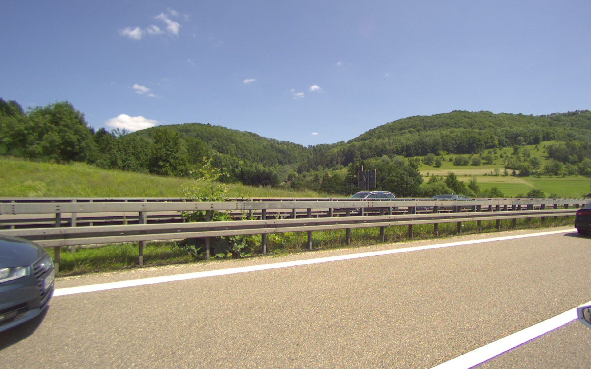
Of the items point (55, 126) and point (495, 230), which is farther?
point (55, 126)

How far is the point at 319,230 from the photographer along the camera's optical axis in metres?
9.14

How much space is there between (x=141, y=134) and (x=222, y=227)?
183 feet

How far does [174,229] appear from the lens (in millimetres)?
6057

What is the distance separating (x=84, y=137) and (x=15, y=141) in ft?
26.4

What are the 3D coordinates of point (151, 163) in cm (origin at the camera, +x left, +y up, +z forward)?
(2782, 425, 5782)

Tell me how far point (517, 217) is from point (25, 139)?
187 feet

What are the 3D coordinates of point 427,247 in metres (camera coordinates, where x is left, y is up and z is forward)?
(-3.30, -1.48, 7.71)

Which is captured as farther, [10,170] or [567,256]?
[10,170]

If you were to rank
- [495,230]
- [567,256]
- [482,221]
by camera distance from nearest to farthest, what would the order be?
[567,256]
[495,230]
[482,221]

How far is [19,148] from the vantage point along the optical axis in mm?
42426

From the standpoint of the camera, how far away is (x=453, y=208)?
43.1 feet

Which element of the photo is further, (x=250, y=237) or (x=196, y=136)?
(x=196, y=136)

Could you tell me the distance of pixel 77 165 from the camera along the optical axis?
88.1ft

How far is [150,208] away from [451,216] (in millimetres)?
9499

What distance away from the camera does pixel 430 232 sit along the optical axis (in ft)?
34.7

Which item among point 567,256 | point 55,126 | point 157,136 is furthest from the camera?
point 157,136

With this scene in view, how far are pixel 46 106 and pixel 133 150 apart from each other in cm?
1298

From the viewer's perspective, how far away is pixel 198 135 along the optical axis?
234 feet

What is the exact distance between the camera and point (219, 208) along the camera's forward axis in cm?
692

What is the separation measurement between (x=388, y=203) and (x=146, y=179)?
24.7 metres

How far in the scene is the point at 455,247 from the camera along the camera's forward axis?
7.76m

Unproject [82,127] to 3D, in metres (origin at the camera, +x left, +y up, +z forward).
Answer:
(32.69, 8.69, 45.89)
